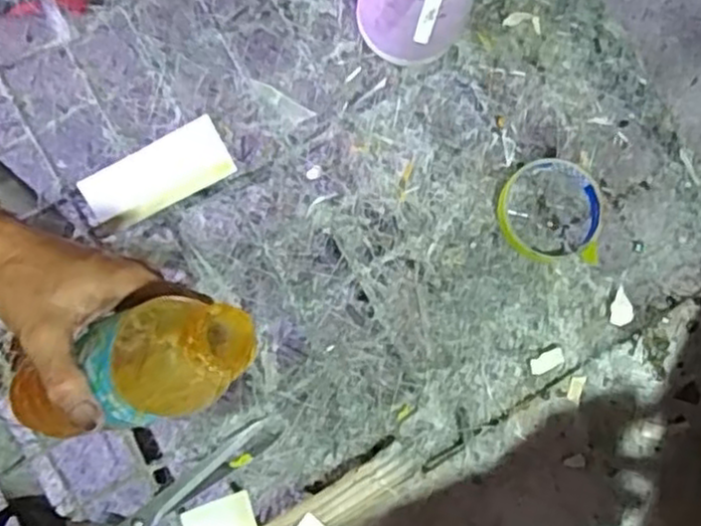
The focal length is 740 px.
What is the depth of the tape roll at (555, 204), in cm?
60.9
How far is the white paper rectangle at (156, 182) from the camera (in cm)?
58.2
